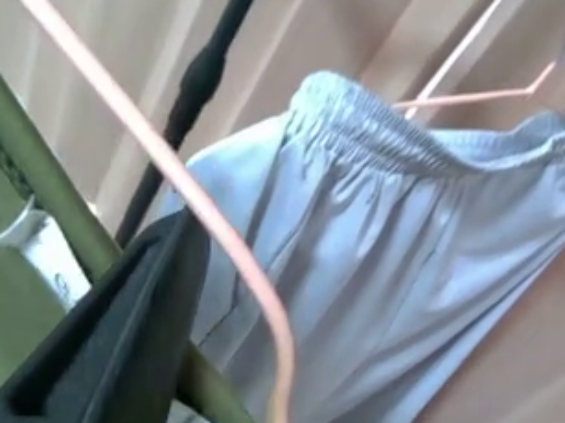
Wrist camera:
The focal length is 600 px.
What is the depth value of the surface at (x=372, y=39)?
Answer: Somewhere near 28.4 inches.
Give me the depth of the surface at (x=510, y=344).
Answer: 30.2 inches or so.
What is the depth separation between the surface at (x=455, y=57) and the surface at (x=201, y=10), the farther of the two?
Answer: Estimated 8.5 inches.
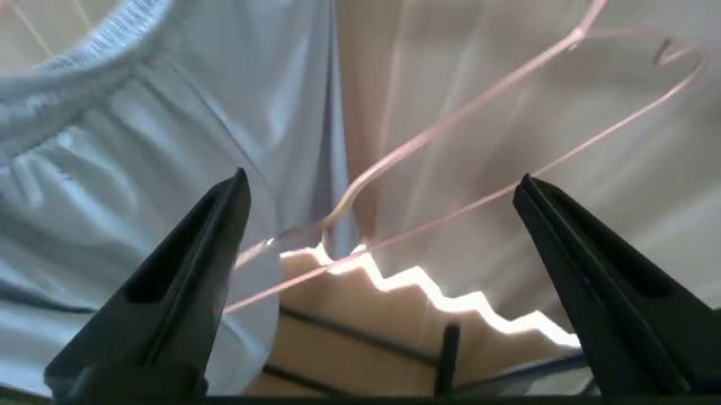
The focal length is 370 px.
What is the depth value of the surface at (x=594, y=200)?
Answer: Somewhere near 25.9 inches.
Give me the depth of the surface at (x=393, y=312).
Answer: 41.7 inches or so.
What is the depth separation between the surface at (x=444, y=71) and the surface at (x=323, y=329), the farther of the two?
Answer: Estimated 19.9 inches.
